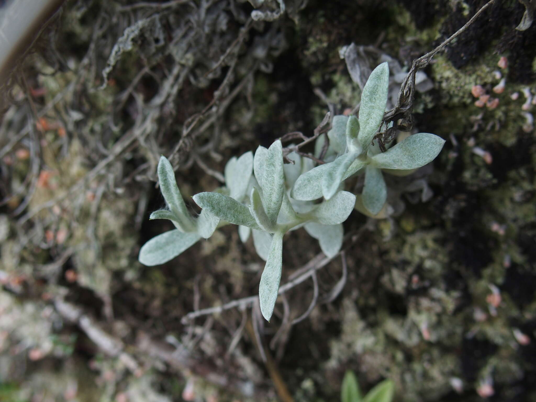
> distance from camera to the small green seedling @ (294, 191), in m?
0.088
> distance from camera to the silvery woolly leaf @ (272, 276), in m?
0.084
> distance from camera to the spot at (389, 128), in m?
0.089
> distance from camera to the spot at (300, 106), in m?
0.124
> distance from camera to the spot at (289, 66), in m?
0.123
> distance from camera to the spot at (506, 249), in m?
0.128
